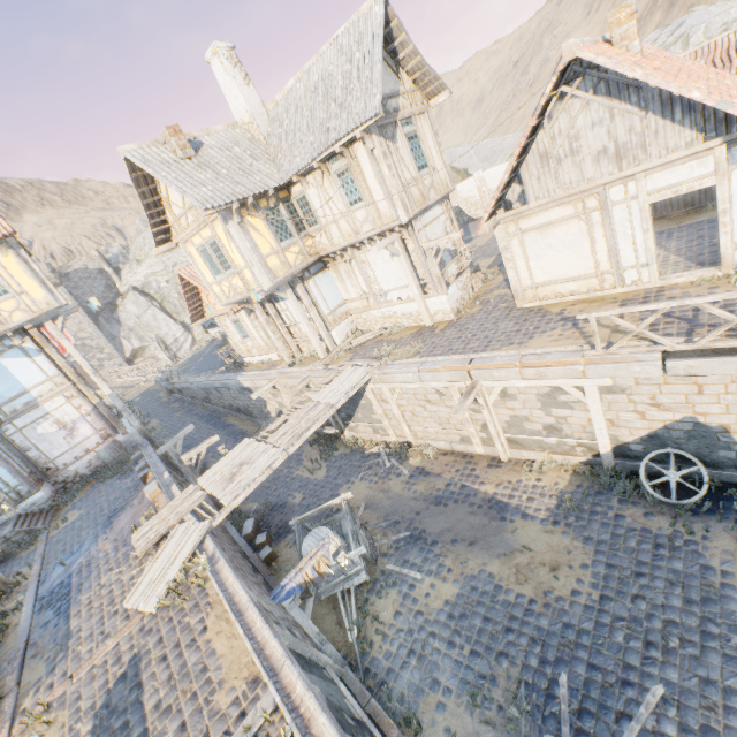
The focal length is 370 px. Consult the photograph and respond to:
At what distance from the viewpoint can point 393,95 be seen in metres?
12.3

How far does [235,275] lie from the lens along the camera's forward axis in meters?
14.4

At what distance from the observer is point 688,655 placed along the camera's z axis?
612cm

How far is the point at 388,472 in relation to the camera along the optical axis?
13.3m

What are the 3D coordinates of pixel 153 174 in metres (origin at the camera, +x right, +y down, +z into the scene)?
(-7.04, -6.36, 12.09)

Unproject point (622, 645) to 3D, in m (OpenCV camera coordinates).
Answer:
(4.54, 4.95, 6.59)

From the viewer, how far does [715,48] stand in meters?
14.1

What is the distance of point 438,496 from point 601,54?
11327 mm

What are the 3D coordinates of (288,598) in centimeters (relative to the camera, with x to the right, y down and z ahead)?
(-152, 436, 699)

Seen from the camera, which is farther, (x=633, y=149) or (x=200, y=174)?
(x=200, y=174)

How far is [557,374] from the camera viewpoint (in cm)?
884

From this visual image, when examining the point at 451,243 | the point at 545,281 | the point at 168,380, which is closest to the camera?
the point at 545,281

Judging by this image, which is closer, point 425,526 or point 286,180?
point 425,526

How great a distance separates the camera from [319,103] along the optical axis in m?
12.6

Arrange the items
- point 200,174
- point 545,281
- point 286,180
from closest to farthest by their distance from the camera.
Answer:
point 545,281 < point 200,174 < point 286,180

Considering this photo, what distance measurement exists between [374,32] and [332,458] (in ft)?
48.1

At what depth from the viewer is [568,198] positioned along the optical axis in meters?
9.77

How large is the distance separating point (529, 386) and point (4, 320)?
19428 mm

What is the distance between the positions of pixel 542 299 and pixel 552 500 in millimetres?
6078

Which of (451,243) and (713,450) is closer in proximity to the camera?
(713,450)

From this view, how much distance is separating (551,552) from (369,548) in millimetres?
4548

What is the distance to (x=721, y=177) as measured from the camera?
7.98 metres

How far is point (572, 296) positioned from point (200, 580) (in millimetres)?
12222
